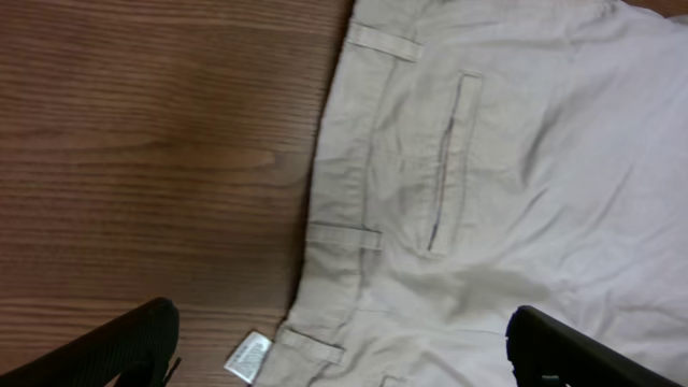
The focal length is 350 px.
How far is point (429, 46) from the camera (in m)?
0.271
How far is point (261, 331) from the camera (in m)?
0.277
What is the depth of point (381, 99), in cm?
27.0
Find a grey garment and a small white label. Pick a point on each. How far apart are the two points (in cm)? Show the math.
Grey garment: pixel (500, 171), depth ≈ 29.1 cm
Small white label: pixel (244, 361), depth ≈ 27.8 cm
Gap in the image plane ≈ 26.0 cm
Depth gap = 29.1 − 27.8 = 1.3 cm
Straight-line distance = √(gap in the image plane² + depth gap²) = √(26.0² + 1.3²) = 26.0 cm
